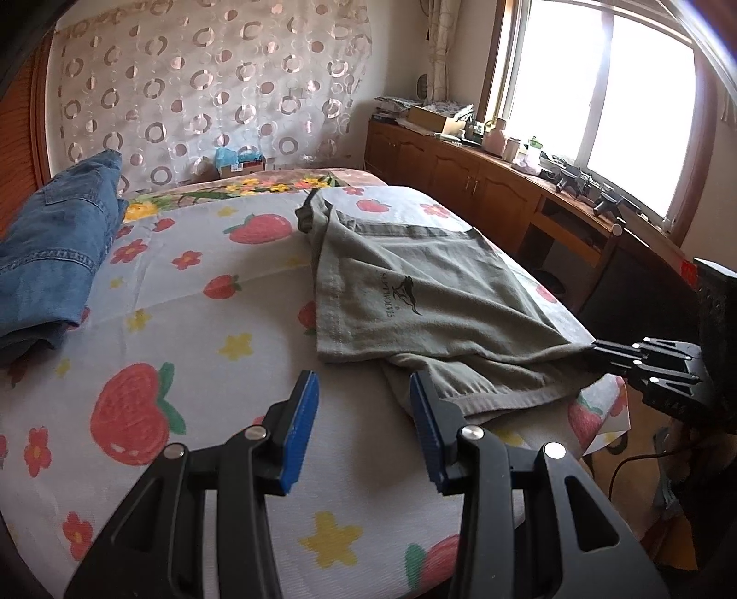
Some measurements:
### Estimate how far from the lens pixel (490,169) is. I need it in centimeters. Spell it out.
One hundred twenty-one centimetres.

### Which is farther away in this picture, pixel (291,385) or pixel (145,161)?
Pixel (145,161).

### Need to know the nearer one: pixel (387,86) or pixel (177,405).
Pixel (177,405).

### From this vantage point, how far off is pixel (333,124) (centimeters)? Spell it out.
One hundred seventy-seven centimetres.

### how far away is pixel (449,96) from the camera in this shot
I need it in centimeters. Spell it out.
One hundred sixty-two centimetres.

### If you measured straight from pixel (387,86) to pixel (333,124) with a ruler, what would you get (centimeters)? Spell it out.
Fifty-seven centimetres.

